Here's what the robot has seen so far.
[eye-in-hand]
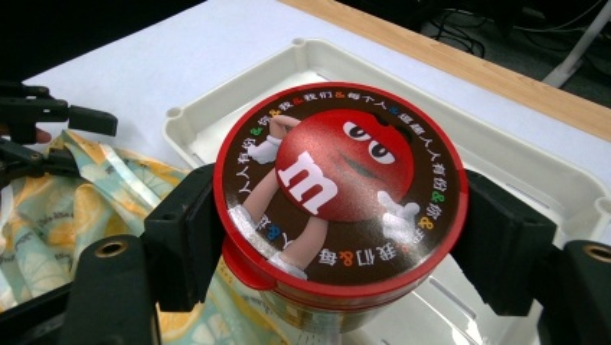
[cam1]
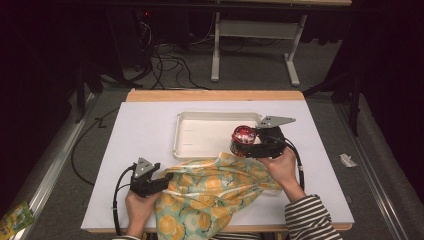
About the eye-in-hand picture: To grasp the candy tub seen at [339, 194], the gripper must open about 0.065 meters.
